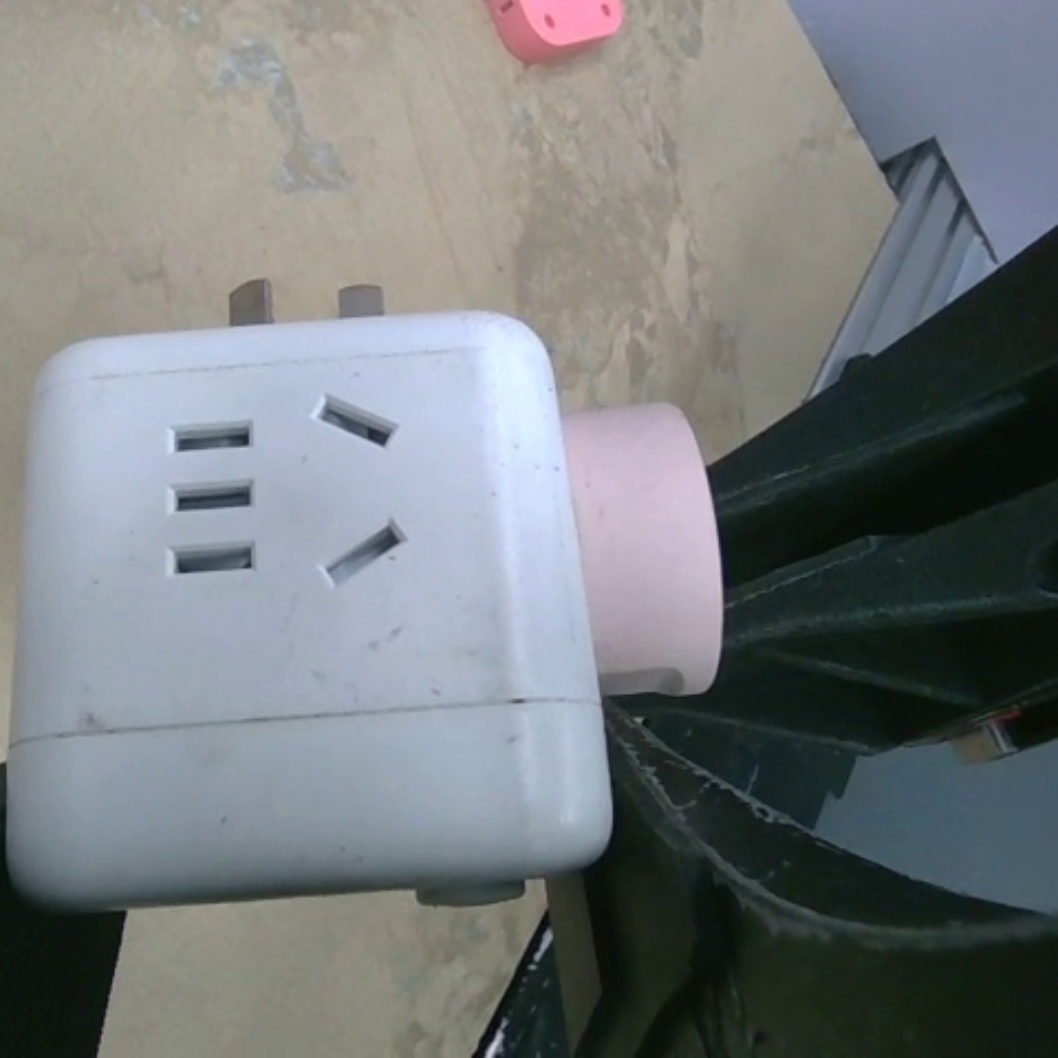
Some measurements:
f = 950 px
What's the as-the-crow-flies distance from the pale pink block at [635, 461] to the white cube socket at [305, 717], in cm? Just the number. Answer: 4.8
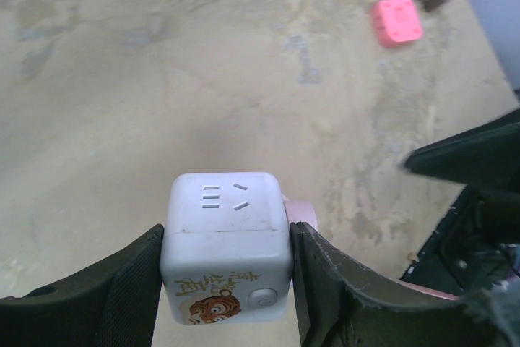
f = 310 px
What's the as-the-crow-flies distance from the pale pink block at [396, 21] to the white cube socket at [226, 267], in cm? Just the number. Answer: 38.5
